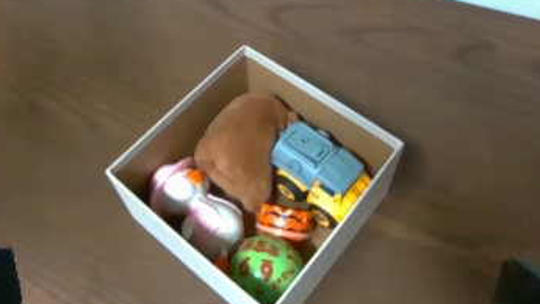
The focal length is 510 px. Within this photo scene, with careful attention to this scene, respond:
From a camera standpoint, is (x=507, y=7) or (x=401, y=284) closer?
(x=401, y=284)

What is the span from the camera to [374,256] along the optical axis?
501 mm

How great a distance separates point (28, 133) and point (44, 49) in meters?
0.132

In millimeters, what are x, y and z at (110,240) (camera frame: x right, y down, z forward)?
(-161, 88, 515)

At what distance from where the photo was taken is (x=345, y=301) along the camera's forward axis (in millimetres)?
481

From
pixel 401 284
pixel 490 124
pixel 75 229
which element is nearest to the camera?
pixel 401 284

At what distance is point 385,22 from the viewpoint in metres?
0.649

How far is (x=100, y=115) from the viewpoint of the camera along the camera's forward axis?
59.1cm

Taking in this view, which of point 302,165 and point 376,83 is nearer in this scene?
point 302,165

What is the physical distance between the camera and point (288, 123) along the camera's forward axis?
1.629 ft

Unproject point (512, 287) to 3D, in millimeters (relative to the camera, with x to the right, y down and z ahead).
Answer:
(44, 24, 96)

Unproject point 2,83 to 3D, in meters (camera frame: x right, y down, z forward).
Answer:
(-0.337, -0.085, 0.621)

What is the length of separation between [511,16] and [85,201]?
0.564 m

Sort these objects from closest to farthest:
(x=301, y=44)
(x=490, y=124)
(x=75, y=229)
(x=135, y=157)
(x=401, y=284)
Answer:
(x=135, y=157) → (x=401, y=284) → (x=75, y=229) → (x=490, y=124) → (x=301, y=44)

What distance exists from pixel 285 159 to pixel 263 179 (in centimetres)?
2.8

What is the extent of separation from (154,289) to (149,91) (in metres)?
0.235

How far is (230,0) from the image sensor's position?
678 millimetres

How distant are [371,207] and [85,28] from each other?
441 mm

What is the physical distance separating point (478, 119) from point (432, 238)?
6.13 inches

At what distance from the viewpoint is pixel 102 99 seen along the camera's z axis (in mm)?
603

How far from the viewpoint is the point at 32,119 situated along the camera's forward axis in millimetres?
592

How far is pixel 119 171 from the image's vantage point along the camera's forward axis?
17.70 inches

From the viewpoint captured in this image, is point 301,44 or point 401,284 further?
point 301,44
